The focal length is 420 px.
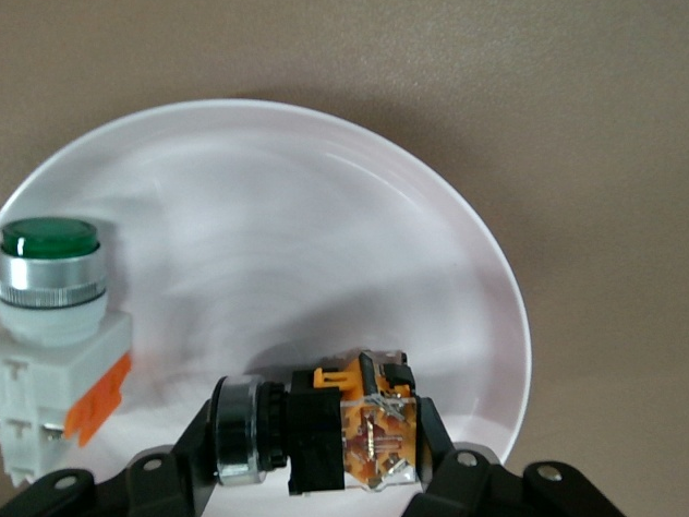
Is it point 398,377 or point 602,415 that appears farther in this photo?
point 602,415

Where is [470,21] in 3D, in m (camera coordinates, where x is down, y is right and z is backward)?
(-0.071, 0.038, -0.125)

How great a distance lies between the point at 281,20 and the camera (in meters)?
0.12

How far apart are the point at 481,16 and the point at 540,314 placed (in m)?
0.10

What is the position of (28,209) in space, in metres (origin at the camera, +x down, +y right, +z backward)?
(-0.015, -0.094, -0.125)

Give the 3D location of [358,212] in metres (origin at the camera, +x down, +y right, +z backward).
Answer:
(-0.015, 0.004, -0.140)

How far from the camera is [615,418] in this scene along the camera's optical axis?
6.70 inches

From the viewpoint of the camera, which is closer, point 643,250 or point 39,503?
point 39,503

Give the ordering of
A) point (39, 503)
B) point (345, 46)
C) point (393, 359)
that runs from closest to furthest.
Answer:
point (39, 503), point (345, 46), point (393, 359)

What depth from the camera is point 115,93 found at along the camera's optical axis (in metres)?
0.13

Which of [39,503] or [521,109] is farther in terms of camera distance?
[521,109]

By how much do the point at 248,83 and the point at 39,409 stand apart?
116mm

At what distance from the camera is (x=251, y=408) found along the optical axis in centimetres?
13.5

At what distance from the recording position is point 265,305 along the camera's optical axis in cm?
15.2

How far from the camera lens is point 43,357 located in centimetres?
12.2

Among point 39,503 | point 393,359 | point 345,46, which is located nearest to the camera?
point 39,503

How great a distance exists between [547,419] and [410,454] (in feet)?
0.23

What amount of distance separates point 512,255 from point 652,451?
0.11 m

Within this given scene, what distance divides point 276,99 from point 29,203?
8.0 cm

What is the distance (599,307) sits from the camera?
0.507 ft

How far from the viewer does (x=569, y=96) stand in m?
0.13

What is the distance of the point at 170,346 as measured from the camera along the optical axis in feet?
0.52

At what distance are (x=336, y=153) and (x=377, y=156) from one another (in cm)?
1.3
